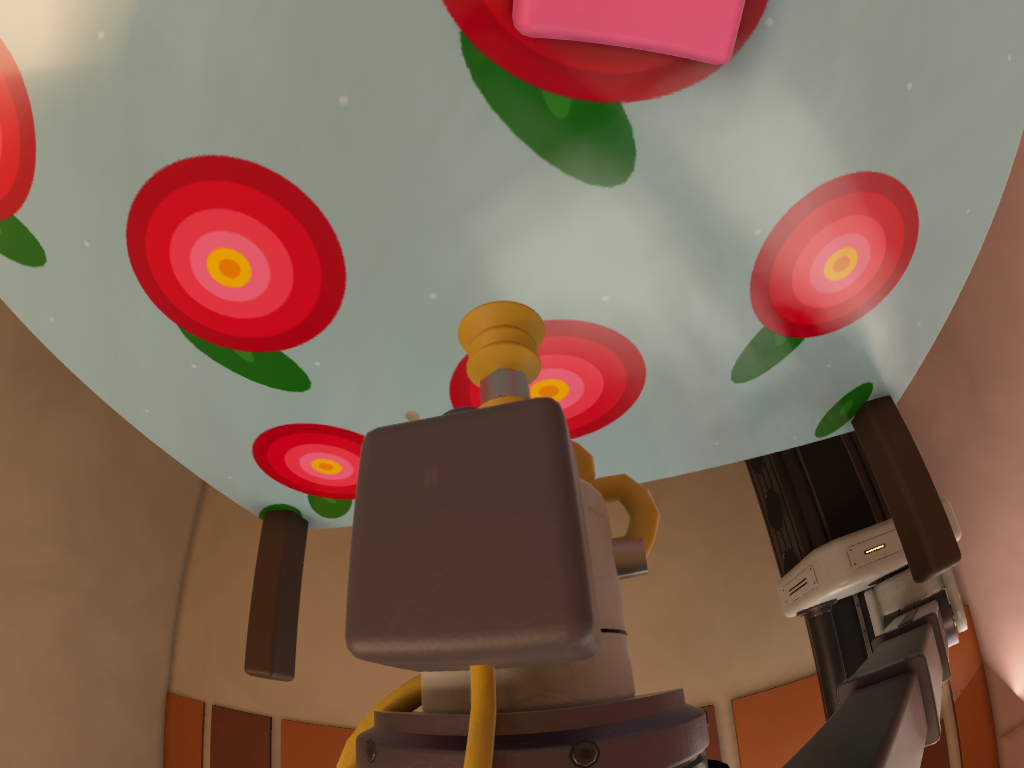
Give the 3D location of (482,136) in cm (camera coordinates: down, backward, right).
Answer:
(-13.8, -24.0, -1.6)

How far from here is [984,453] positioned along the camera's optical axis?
0.84m

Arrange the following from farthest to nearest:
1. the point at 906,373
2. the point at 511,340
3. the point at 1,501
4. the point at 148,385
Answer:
1. the point at 1,501
2. the point at 906,373
3. the point at 148,385
4. the point at 511,340

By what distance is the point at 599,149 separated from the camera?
249 millimetres

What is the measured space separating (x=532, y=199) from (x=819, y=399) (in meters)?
0.42

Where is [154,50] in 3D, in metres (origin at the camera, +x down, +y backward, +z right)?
(-0.185, -0.162, -0.198)

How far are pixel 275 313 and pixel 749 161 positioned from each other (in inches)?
13.83

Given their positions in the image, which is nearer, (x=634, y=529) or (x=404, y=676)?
(x=634, y=529)

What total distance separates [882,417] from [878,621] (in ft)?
1.54

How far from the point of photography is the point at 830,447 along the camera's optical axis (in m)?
0.96

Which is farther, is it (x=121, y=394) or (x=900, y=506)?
(x=900, y=506)

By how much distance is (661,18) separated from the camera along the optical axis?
0.538 feet

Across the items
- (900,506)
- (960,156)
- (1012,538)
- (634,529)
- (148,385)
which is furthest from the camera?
(1012,538)

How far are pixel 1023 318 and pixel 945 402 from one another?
0.43 m

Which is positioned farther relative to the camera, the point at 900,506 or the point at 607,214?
the point at 900,506

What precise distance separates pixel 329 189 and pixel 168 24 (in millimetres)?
147

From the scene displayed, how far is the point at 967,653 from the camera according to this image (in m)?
0.77

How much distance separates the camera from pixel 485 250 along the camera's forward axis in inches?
11.91

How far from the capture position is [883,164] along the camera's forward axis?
24.3 centimetres

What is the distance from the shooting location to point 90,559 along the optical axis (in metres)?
1.15

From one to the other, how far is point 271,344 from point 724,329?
14.94 inches

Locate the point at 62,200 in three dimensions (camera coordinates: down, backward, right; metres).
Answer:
(-0.133, -0.213, -0.325)

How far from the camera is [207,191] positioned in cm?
24.0
